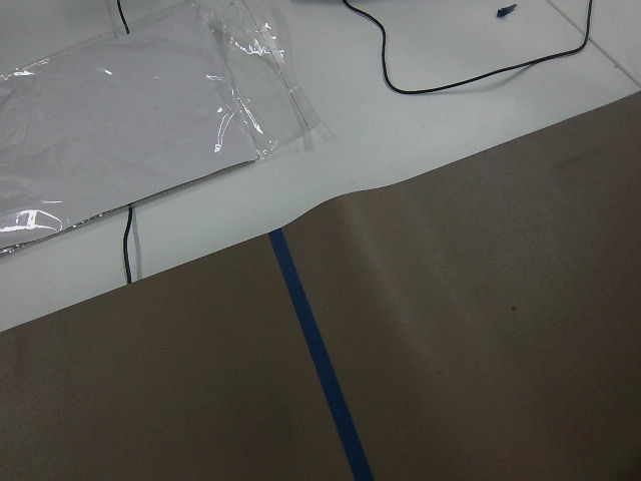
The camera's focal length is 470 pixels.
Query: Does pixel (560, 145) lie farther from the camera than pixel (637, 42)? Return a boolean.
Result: False
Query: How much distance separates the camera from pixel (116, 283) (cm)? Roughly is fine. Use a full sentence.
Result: By my estimate, pixel (116, 283) is 45 cm from the camera.
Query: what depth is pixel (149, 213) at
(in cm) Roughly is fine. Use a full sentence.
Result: Looking through the camera, pixel (149, 213) is about 49 cm away.
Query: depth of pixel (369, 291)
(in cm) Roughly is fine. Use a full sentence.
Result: The depth of pixel (369, 291) is 30 cm.
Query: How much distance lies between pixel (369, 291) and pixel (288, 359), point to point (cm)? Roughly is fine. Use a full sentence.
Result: A string stretched from pixel (369, 291) to pixel (288, 359) would measure 7 cm.
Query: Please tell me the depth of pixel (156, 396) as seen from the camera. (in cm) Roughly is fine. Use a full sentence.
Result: In this image, the depth of pixel (156, 396) is roughly 29 cm.
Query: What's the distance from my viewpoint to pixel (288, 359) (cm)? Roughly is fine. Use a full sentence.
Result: From the lens, pixel (288, 359) is about 29 cm away.
